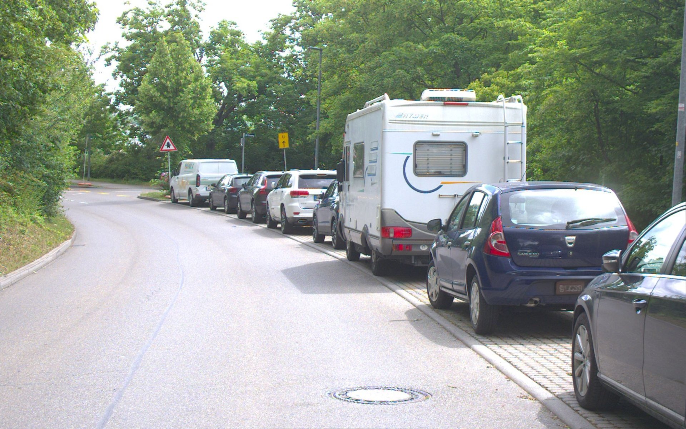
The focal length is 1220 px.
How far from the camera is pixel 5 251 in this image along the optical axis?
2196 cm

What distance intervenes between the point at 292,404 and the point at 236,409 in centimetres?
50

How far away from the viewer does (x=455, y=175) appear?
18.4m

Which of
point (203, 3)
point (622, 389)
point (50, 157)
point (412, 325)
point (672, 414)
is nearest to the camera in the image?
point (672, 414)

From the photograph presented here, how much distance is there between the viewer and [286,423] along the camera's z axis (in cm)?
802

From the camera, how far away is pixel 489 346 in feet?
38.1

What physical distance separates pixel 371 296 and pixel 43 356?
6.80 m

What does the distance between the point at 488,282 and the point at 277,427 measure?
467 cm

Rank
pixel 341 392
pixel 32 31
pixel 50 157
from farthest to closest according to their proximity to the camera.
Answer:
pixel 50 157
pixel 32 31
pixel 341 392

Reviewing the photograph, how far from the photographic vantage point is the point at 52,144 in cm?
3051

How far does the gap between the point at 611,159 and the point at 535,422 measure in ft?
61.3

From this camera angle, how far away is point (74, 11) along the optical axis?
23.2 meters

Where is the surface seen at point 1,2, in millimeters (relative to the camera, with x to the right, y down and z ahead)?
(-4897, -2982, 17696)

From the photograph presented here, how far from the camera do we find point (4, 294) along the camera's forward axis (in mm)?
17336

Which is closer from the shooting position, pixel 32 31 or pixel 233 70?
pixel 32 31

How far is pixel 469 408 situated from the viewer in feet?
27.9

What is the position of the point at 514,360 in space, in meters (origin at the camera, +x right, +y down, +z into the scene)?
(1.52, 1.30, 10.67)

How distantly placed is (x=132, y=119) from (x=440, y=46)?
38.4 m

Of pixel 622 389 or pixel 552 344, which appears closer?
pixel 622 389

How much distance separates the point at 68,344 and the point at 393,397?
426 centimetres

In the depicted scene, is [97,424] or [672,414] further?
[97,424]

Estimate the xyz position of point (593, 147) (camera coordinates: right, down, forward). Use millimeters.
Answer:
(5294, -1312, 25620)

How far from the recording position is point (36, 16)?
57.2 ft
